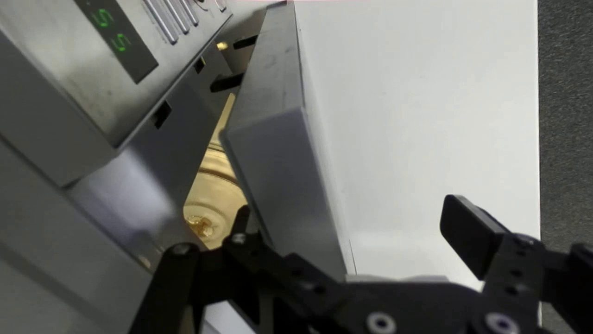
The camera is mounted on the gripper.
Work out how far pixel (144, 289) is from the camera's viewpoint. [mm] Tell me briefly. Around 128 millimetres.
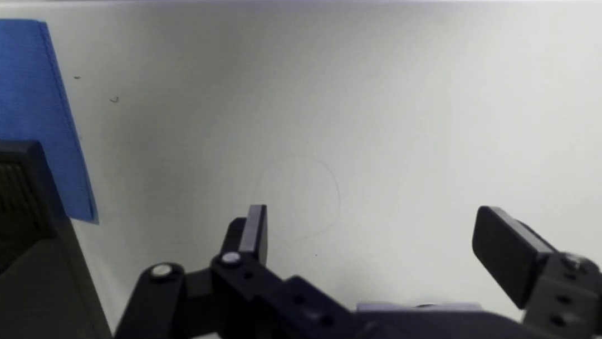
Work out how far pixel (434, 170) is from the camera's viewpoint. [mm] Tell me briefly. Around 318 millimetres.
